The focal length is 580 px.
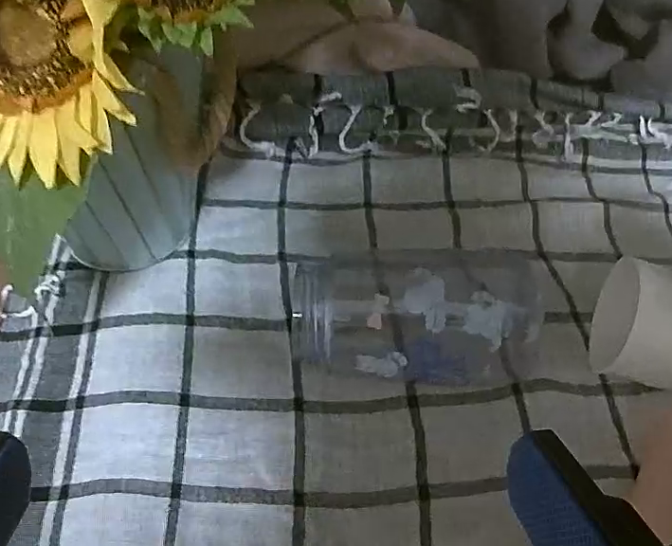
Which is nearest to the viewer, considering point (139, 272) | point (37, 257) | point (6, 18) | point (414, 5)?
point (6, 18)

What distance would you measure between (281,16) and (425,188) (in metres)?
0.161

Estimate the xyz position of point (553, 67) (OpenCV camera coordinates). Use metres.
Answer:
(0.183, -0.167, 0.438)

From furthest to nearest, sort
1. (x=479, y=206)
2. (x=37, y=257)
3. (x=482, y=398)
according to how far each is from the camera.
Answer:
(x=479, y=206) → (x=482, y=398) → (x=37, y=257)

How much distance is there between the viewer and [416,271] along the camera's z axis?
0.269 m

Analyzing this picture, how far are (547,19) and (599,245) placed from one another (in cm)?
18.3

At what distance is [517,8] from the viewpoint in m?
0.418

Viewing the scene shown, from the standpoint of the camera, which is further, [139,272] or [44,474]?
[139,272]

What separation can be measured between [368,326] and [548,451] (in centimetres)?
17.3

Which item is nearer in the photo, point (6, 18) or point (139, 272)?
point (6, 18)

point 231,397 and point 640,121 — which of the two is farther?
point 640,121

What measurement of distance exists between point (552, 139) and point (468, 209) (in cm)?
10.3

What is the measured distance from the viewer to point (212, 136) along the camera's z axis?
0.974ft

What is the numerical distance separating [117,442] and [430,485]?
0.157m

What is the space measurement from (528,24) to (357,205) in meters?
0.214

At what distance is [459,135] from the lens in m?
0.427

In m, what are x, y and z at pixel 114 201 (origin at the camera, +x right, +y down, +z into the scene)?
(-0.121, -0.040, 0.302)

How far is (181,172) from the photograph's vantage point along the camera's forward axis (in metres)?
0.307

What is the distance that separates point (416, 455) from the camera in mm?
274

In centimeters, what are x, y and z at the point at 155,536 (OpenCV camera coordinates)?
(-8.0, 12.2, 24.0)

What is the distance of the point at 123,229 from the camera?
1.060ft

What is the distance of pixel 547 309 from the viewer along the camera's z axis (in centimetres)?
33.4

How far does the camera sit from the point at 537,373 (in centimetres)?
30.6
